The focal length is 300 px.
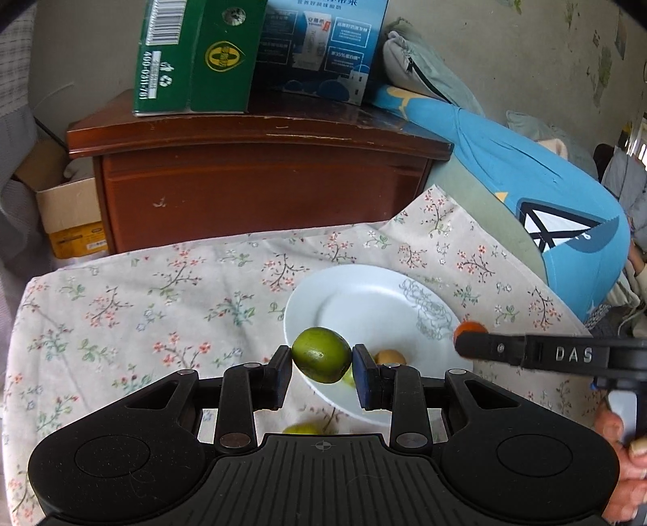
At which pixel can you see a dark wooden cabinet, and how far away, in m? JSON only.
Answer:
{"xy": [259, 182], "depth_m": 0.333}

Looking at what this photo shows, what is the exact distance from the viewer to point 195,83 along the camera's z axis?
217 mm

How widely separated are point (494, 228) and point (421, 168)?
0.145 metres

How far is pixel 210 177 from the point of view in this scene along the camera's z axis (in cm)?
30.0

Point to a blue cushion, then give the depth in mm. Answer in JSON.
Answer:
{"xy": [546, 194], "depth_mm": 287}

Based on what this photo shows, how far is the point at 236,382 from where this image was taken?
0.298ft

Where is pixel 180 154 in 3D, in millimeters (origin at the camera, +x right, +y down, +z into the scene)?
(-147, -128, 265)

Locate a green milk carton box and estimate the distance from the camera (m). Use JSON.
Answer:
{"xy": [190, 57], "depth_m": 0.198}

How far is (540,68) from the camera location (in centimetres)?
78.2

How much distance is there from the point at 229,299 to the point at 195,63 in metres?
0.241

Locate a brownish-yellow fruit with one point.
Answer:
[390, 357]

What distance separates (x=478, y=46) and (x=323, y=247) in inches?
36.44

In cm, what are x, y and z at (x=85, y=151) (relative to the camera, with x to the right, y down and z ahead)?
(-22.8, -12.2, 20.2)

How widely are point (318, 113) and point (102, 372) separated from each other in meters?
0.365

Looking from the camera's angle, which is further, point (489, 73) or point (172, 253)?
point (489, 73)

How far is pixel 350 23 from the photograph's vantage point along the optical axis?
390 mm

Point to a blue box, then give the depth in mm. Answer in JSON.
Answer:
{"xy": [324, 45], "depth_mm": 421}

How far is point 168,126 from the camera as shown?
22.8cm

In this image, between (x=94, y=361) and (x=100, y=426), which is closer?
(x=100, y=426)

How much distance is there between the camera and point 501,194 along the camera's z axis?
34.4cm

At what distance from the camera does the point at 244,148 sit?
0.963 ft

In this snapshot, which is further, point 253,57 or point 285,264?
point 285,264
